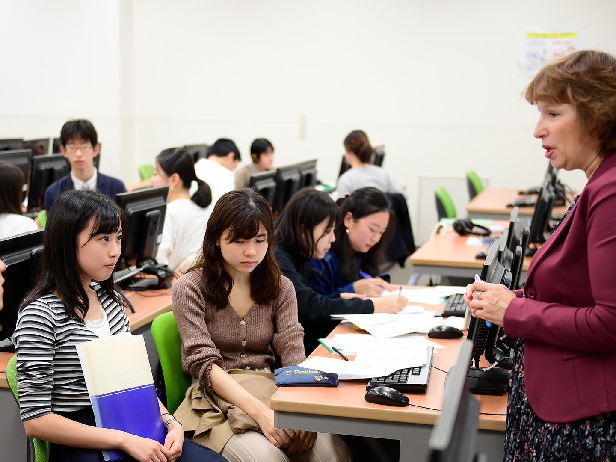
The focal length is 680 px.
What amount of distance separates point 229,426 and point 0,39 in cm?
740

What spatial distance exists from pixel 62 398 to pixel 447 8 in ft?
20.9

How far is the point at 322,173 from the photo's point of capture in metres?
7.72

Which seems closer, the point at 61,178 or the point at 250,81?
the point at 61,178

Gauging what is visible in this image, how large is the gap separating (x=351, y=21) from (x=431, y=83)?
1086mm

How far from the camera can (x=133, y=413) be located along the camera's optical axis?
5.72ft

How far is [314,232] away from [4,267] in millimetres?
1646

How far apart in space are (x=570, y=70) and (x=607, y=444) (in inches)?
29.3

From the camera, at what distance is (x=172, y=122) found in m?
7.99

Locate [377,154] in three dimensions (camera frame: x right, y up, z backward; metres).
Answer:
(0.68, 0.74, -6.62)

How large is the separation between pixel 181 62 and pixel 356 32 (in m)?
2.05

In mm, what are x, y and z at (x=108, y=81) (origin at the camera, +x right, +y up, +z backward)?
(-2255, 1686, -7693)

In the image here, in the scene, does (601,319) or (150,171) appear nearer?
(601,319)

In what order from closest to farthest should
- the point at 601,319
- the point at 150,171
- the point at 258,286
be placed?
the point at 601,319
the point at 258,286
the point at 150,171

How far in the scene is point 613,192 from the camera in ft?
4.17

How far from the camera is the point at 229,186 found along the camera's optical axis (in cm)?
517

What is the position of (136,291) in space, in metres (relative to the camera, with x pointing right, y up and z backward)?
(-0.78, -0.28, -3.10)

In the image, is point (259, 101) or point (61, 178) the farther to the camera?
point (259, 101)

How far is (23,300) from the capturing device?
5.96 feet

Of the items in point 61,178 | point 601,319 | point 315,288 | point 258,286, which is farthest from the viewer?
point 61,178

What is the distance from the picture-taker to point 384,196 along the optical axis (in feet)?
9.98

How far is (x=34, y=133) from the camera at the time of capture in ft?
26.4

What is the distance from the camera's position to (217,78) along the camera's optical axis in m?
7.80
